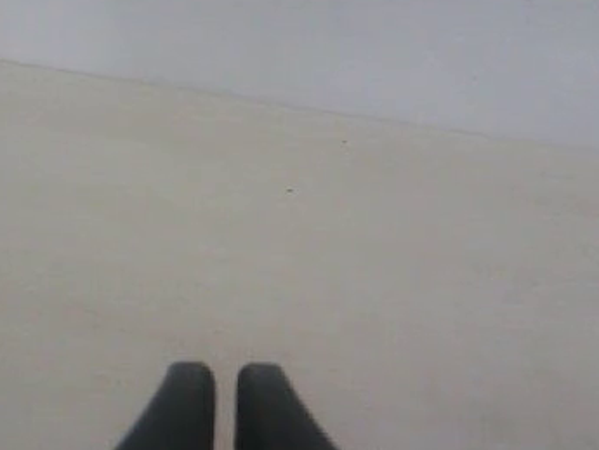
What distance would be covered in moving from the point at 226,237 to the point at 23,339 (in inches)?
5.73

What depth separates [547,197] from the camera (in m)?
0.619

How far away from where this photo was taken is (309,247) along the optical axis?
511mm

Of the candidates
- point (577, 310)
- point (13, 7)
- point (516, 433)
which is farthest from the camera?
point (13, 7)

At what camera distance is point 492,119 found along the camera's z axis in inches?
27.14

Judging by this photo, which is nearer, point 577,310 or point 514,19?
point 577,310

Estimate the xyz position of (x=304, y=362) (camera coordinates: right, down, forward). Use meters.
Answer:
(0.002, 0.067, 0.420)

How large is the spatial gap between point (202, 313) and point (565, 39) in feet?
1.232

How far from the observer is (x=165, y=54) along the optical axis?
0.656m

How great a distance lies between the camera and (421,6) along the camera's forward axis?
2.093 feet

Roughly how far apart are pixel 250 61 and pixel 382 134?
0.382ft

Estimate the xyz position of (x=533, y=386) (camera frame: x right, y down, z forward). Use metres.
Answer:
(0.115, 0.080, 0.434)

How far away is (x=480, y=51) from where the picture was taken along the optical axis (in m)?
0.658

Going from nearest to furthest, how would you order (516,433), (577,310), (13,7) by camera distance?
1. (516,433)
2. (577,310)
3. (13,7)

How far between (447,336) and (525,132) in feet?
0.951

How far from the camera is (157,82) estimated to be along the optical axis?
667 millimetres

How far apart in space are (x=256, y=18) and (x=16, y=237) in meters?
0.267

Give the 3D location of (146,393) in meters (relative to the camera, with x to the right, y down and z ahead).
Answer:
(-0.069, 0.076, 0.382)

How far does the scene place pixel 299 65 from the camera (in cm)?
66.1

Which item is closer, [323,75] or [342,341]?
[342,341]

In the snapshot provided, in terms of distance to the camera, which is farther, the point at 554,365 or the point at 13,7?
the point at 13,7

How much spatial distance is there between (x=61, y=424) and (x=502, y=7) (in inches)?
17.63

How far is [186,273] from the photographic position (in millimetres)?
467
